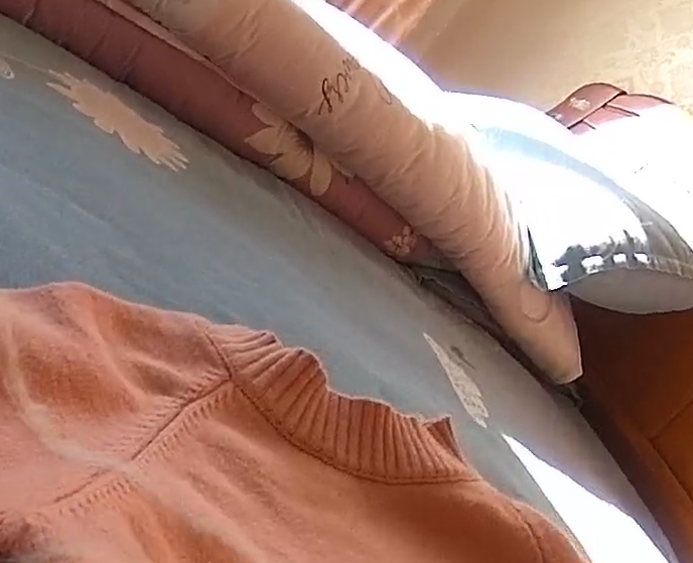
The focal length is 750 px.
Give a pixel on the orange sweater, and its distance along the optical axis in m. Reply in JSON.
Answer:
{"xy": [264, 561], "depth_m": 0.263}

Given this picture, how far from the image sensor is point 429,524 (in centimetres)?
38.6

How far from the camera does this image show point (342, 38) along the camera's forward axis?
89.9cm

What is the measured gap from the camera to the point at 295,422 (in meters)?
0.364

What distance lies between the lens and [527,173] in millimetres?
1188

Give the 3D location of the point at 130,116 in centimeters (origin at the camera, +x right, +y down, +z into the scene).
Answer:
(-19.2, -16.0, 67.4)

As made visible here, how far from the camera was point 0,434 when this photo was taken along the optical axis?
0.211 m

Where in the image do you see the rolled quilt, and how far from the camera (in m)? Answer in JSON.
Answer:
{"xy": [183, 8], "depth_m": 0.767}

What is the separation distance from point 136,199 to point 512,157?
0.858 meters

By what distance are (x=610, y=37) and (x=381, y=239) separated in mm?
1339

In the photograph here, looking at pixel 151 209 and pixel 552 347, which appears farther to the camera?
pixel 552 347

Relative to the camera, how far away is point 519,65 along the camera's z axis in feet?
7.108

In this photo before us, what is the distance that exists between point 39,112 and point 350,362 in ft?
0.935

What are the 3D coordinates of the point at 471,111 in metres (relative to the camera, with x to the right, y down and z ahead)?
(0.244, -0.323, 1.385)

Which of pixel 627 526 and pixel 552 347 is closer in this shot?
pixel 627 526

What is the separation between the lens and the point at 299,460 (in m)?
0.349

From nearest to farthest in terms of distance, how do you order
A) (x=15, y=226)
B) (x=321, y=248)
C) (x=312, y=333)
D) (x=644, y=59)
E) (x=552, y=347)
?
(x=15, y=226) < (x=312, y=333) < (x=321, y=248) < (x=552, y=347) < (x=644, y=59)

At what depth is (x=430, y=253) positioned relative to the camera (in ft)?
3.412

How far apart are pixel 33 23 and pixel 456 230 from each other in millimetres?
570
